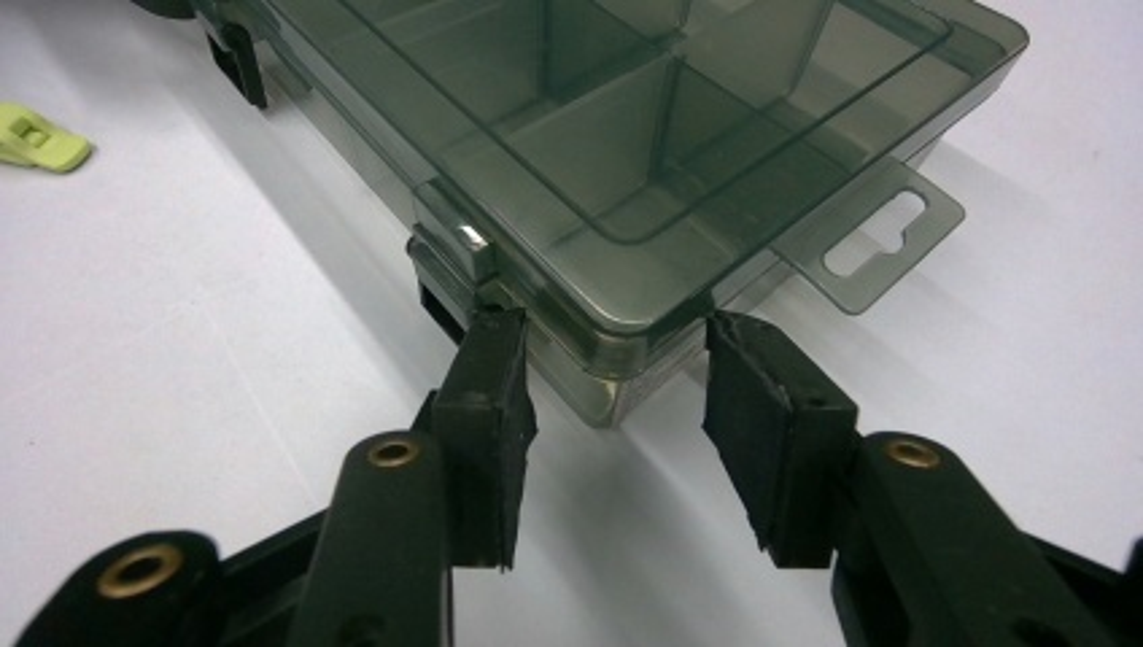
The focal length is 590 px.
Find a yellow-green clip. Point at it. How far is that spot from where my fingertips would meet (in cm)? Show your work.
Where the fingertips would meet: at (616, 367), depth: about 11.2 cm
Yellow-green clip: at (36, 144), depth: about 16.1 cm
Forward = object depth - fingertip depth = 16.1 - 11.2 = 4.9 cm
Right of the fingertips: about -15.7 cm
Down from the fingertips: about -5.8 cm
Distance = sqrt(forward^2 + right^2 + down^2) = sqrt(4.9^2 + (-15.7)^2 + (-5.8)^2) = 17.4 cm
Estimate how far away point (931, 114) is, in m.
0.123
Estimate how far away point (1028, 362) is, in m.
0.142
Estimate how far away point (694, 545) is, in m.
0.117
